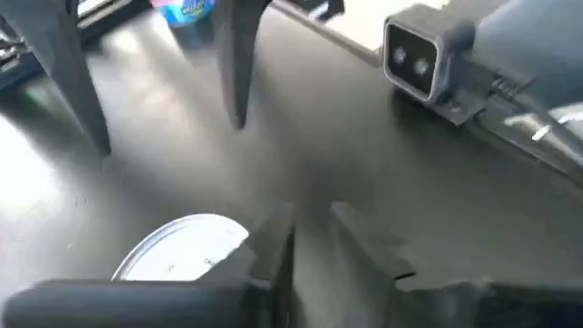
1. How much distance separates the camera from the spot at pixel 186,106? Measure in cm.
28.3 cm
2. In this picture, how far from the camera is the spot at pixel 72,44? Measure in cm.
11.8 cm
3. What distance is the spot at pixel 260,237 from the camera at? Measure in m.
0.076 m
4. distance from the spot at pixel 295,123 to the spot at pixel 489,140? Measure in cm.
12.2 cm
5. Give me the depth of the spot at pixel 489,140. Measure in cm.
18.1 cm
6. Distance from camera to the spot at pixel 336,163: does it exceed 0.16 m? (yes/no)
yes
